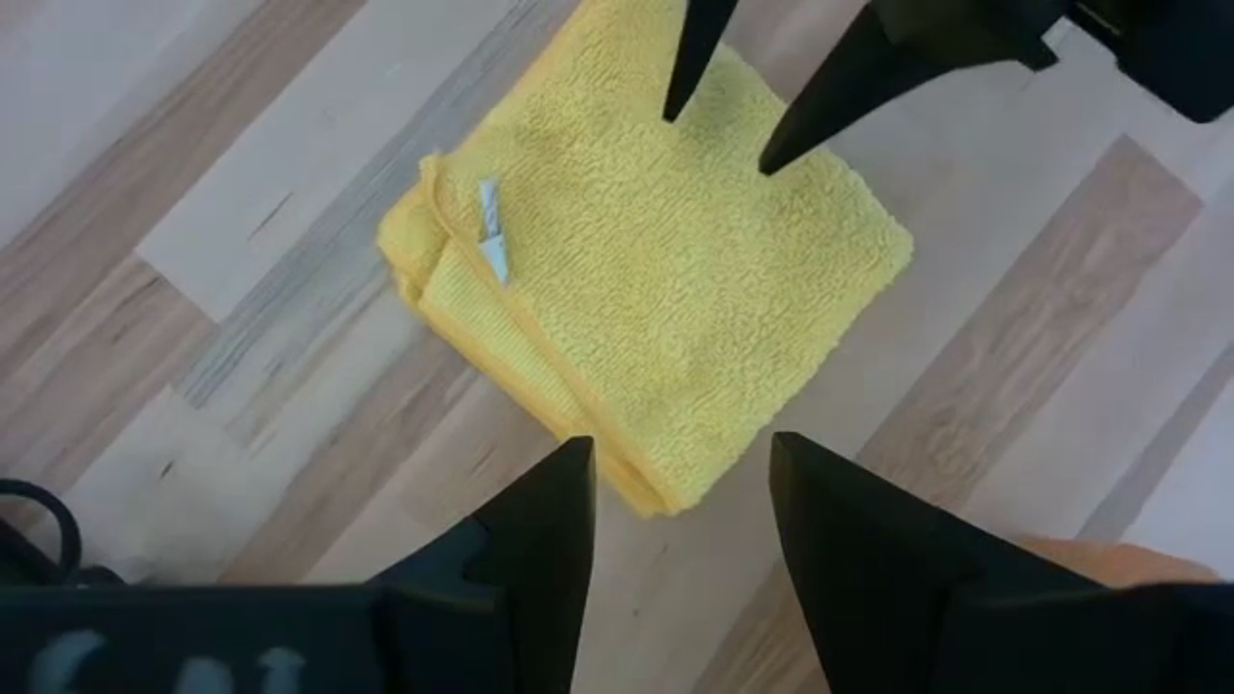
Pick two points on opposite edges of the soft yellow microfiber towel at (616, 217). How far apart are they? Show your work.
True size ≈ 15.2 cm
Endpoints: (496, 108), (801, 385)
Size in the image = √((801 - 496)² + (385 - 108)²) = 412 px
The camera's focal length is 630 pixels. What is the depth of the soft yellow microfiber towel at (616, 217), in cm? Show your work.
Depth = focal length × true size / size in the image = 630 × 15.2 / 412 = 23.2 cm
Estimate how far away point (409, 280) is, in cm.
23.2
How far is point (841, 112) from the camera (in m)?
0.18
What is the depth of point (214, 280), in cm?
23.7
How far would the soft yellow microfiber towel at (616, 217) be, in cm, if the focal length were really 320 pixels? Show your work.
Depth = focal length × true size / size in the image = 320 × 15.2 / 412 = 11.8 cm
